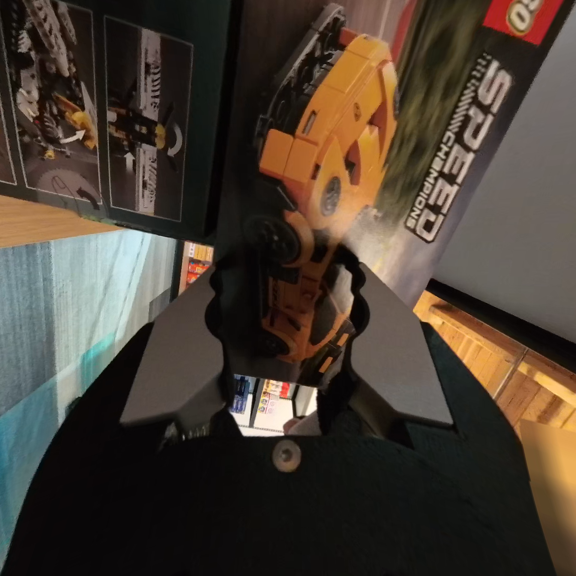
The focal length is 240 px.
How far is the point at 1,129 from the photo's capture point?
0.377ft

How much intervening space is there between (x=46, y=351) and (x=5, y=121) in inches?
54.29

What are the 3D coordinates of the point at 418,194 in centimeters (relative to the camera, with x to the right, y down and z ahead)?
(7.0, -5.0, 12.9)

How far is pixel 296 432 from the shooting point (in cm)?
26.1

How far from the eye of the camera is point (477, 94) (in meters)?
0.112

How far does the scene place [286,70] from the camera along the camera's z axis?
0.104 metres

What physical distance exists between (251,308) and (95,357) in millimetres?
1752

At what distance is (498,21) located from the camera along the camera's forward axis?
0.102 m

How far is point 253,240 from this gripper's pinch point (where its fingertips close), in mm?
30

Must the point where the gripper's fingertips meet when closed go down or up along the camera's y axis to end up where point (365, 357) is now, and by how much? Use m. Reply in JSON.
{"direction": "down", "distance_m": 0.037}

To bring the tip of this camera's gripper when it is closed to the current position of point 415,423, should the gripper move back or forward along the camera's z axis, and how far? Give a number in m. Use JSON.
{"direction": "back", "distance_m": 0.093}

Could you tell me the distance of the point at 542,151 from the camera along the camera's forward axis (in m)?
0.324

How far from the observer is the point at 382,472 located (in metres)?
0.047

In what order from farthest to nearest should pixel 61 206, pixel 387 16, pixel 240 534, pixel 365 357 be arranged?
pixel 61 206 > pixel 387 16 > pixel 365 357 > pixel 240 534

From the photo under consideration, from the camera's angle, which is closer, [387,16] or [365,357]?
[365,357]

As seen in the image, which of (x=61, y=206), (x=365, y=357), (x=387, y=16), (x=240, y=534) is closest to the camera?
(x=240, y=534)

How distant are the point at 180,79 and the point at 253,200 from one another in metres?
0.062

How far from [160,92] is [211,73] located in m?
0.026

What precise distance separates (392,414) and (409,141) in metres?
0.122

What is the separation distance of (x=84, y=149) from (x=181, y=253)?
7.909ft

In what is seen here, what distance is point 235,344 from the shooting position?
0.520 ft

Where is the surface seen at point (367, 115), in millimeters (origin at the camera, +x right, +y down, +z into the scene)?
(37, -79, 111)

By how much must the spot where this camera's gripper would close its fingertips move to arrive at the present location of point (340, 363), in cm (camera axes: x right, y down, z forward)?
(3.8, 7.0, 2.2)

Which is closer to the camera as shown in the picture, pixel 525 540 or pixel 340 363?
pixel 525 540

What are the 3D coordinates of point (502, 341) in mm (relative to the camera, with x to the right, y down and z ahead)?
(2133, 534, 2408)

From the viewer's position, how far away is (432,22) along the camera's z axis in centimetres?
10.0
